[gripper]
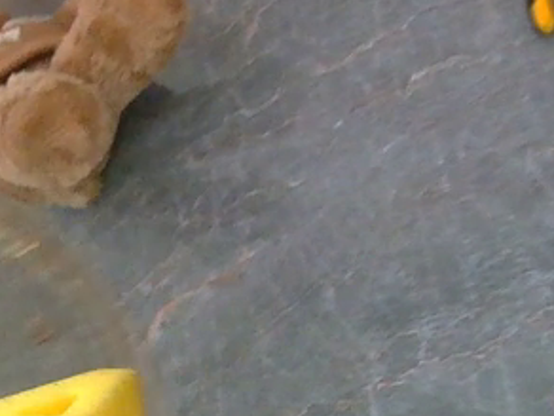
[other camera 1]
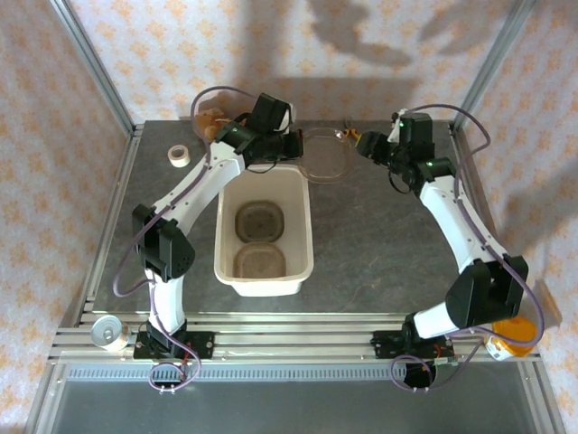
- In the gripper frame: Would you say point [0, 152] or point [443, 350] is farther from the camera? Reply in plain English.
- Out of point [0, 152] and point [443, 350], the one further from the camera is point [0, 152].
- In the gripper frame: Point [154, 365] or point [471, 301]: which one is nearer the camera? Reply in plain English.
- Point [154, 365] and point [471, 301] differ in depth, and the closer of them is point [471, 301].
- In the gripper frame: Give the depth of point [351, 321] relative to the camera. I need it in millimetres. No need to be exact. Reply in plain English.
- The scene depth at point [351, 321] is 393 millimetres.
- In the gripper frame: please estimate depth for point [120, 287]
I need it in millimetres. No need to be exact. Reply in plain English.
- The distance between the camera and point [120, 287] comes out to 502 millimetres.
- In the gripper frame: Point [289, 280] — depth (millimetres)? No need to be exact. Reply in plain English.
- Relative to the camera, point [289, 280] sits at a depth of 424 millimetres.
